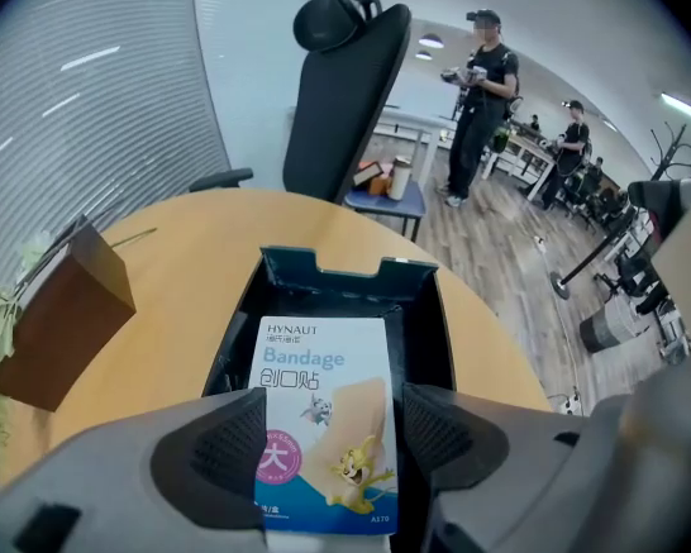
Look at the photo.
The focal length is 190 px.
[request] the surface at (479, 261) further than 700 millimeters from cam
[reply] Yes
[request] I'd like the distance from the camera to the surface at (296, 275). [mm]
[reply] About 150 millimeters
[request] Measured from the camera, is the surface at (310, 163) farther than the surface at (261, 313)?
[reply] Yes
[request] What's the distance to the surface at (185, 251) from the camera position? [mm]
[reply] About 200 millimeters
[request] I'd like the distance from the camera to the surface at (303, 304). [mm]
[reply] About 155 millimeters
[request] From this vantage point, how far off is the surface at (186, 220)? [mm]
[reply] About 240 millimeters
[request] What's the as-the-crow-flies distance from the surface at (479, 261) to the surface at (185, 251)? [mm]
[reply] About 1646 millimeters
